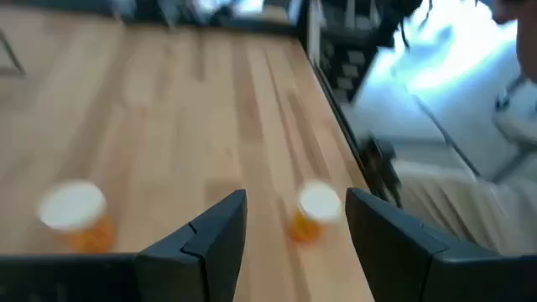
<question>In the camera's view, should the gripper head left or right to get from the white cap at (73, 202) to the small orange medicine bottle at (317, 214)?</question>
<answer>right</answer>
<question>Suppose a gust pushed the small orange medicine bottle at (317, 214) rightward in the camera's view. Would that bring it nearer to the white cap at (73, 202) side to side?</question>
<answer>no</answer>
